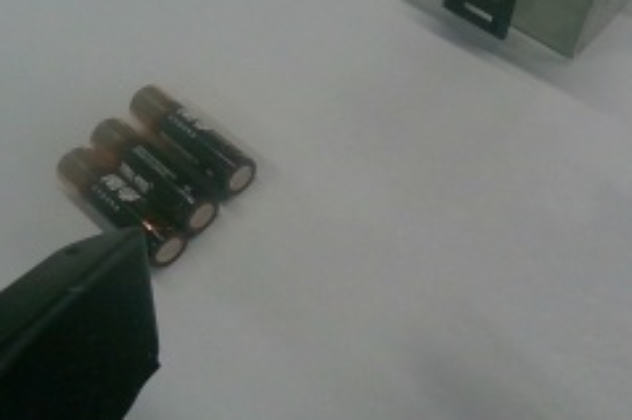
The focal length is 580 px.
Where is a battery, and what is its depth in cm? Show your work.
Pixel: (101, 188)
Edge pixels: (107, 220), (136, 190)
Span in pixels = √((136 - 107)² + (220 - 190)²) = 42 px
True span ≈ 1.3 cm
Depth = focal length · true span / span in pixels = 580 · 1.3 / 42 = 18.0 cm
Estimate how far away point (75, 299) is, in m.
0.070
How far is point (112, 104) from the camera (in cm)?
21.0
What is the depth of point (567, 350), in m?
0.161
